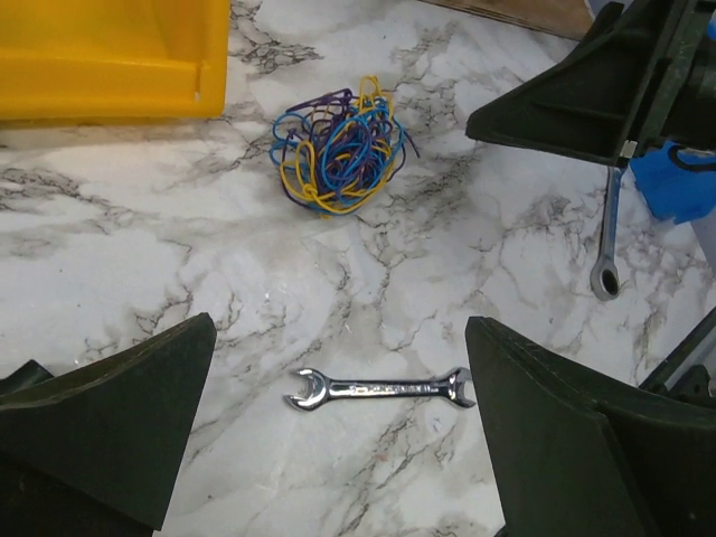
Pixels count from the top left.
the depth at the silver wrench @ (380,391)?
about 28.4cm

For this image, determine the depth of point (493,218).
about 40.0cm

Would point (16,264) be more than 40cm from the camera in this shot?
no

